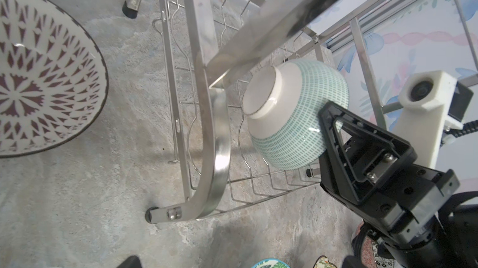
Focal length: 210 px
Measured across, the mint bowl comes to 0.079 m.
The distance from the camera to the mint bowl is 0.174 m.
